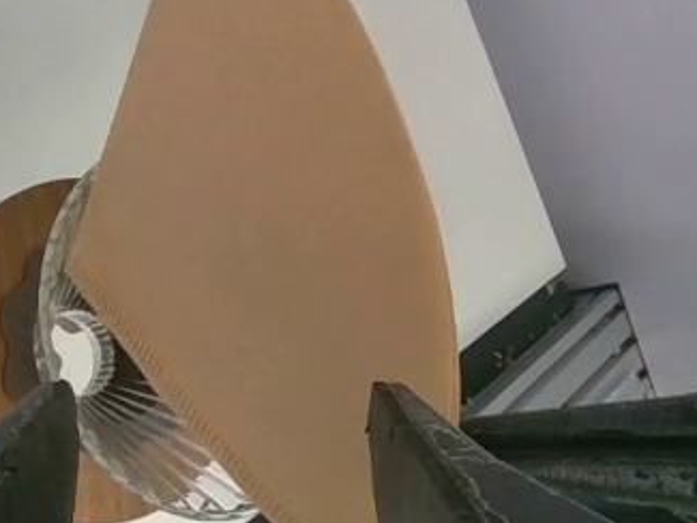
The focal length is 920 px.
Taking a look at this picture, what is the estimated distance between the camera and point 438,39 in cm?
67.7

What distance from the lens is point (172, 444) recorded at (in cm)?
24.9

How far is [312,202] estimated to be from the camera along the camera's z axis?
161 millimetres

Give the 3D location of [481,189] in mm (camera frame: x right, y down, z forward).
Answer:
(92, -51, 679)

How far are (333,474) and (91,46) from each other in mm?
341

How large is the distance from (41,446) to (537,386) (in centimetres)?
59.6

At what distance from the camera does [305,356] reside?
16.6 centimetres

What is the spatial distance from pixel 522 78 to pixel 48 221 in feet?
1.904

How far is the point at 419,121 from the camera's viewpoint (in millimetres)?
639

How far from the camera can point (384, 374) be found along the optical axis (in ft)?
0.542

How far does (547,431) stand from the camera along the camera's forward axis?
0.525 feet

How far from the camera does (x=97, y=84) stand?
451 mm

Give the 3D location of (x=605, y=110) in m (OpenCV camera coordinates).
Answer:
(0.194, -0.116, 0.743)

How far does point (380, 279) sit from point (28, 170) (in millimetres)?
296

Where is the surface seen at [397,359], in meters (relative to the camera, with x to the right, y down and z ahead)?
(0.008, 0.017, 0.165)

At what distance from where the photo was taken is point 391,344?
16.4cm
